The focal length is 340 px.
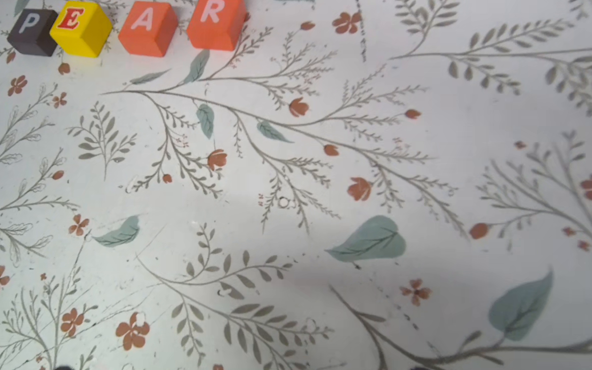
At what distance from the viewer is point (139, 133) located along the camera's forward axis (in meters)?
0.200

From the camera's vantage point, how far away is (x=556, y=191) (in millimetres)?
169

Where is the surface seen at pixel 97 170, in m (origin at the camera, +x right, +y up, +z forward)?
(-0.123, 0.008, 0.192)

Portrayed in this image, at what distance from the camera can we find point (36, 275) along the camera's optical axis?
0.556ft

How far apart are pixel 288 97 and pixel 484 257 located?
0.398 ft

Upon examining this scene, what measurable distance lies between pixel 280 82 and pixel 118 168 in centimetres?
10.9

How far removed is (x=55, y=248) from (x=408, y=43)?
0.752 ft

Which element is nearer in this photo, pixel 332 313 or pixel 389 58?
pixel 332 313

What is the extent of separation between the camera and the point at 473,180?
0.174 metres

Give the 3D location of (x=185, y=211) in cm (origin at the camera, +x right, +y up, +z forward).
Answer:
(-6.1, -1.3, 17.8)

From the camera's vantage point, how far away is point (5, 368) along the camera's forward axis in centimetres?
15.2

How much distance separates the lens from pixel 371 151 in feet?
0.601

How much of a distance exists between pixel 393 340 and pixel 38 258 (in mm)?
191

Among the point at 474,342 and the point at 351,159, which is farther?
the point at 351,159

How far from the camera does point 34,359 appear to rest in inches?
6.02

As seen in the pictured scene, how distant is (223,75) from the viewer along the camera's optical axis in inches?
8.30

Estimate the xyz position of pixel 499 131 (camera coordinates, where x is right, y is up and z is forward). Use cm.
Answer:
(9.5, 2.4, 18.2)

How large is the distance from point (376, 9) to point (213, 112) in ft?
0.375

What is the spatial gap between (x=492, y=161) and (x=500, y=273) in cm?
4.9

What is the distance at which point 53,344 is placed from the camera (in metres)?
0.155
